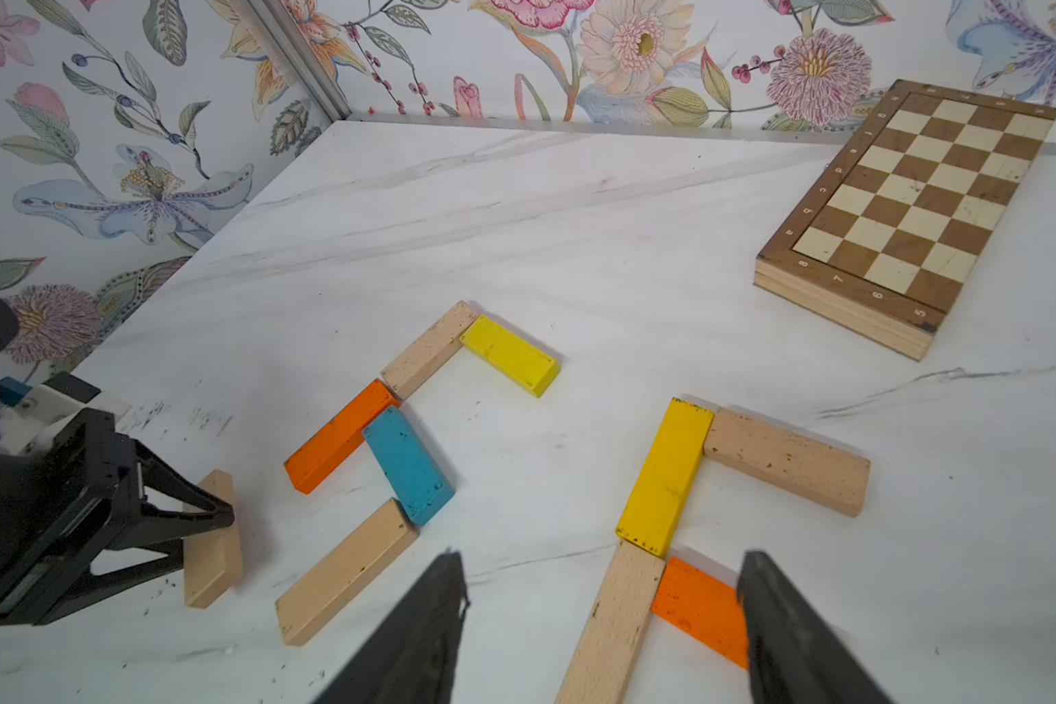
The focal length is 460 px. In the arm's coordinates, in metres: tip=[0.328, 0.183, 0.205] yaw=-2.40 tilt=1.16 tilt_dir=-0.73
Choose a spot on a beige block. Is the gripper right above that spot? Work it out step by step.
Beige block: at (814, 470)
Where the gripper would land: (679, 668)
Offset right in the picture ≈ 0.088 m
Offset up in the picture ≈ 0.086 m
Picture right, in the arm's axes = (cos(yaw), sin(yaw)) = (cos(-2.40), sin(-2.40)) = (-0.737, -0.675)
Picture up, in the arm's axes = (-sin(yaw), cos(yaw)) = (0.675, -0.737)
Move = offset right × picture right + offset up × picture up = 0.088 × (-0.737, -0.675) + 0.086 × (0.675, -0.737) = (-0.007, -0.123) m
Target = tip + move = (0.328, 0.183) + (-0.007, -0.123) = (0.321, 0.060) m
Distance to move = √((-0.007)² + (-0.123)²) = 0.123 m
Lined up (within 0.02 m)? 0.123 ≥ 0.02, so no
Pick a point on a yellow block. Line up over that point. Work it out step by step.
Yellow block: at (660, 493)
Where the gripper would land: (679, 668)
Offset right in the picture ≈ -0.001 m
Offset up in the picture ≈ 0.080 m
Picture right, in the arm's axes = (cos(yaw), sin(yaw)) = (cos(-2.40), sin(-2.40)) = (-0.737, -0.675)
Picture up, in the arm's axes = (-sin(yaw), cos(yaw)) = (0.675, -0.737)
Move = offset right × picture right + offset up × picture up = -0.001 × (-0.737, -0.675) + 0.080 × (0.675, -0.737) = (0.055, -0.058) m
Target = tip + move = (0.328, 0.183) + (0.055, -0.058) = (0.383, 0.125) m
Distance to move = √(0.055² + (-0.058)²) = 0.080 m
Lined up before moving (within 0.02 m)? 0.080 ≥ 0.02, so no
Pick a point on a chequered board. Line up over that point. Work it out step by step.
Chequered board: at (896, 217)
Where the gripper would land: (679, 668)
Offset right in the picture ≈ 0.187 m
Offset up in the picture ≈ 0.247 m
Picture right, in the arm's axes = (cos(yaw), sin(yaw)) = (cos(-2.40), sin(-2.40)) = (-0.737, -0.675)
Picture up, in the arm's axes = (-sin(yaw), cos(yaw)) = (0.675, -0.737)
Move = offset right × picture right + offset up × picture up = 0.187 × (-0.737, -0.675) + 0.247 × (0.675, -0.737) = (0.029, -0.308) m
Target = tip + move = (0.328, 0.183) + (0.029, -0.308) = (0.357, -0.125) m
Distance to move = √(0.029² + (-0.308)²) = 0.309 m
Lined up before moving (within 0.02 m)? 0.309 ≥ 0.02, so no
